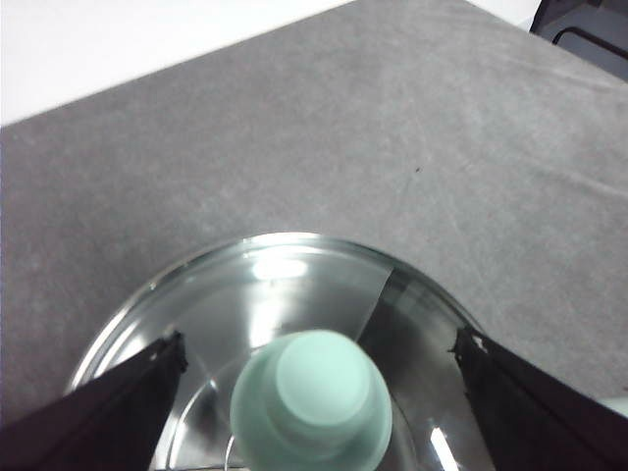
Could you tell me how far to the left or right the knob is from the fingers?

It comes to 4 mm to the left.

From the hand camera, give the knob's vertical offset from the gripper centerline.

About 12 mm down.

From this vantage point, how far off is the knob?

I'd estimate 120 mm.

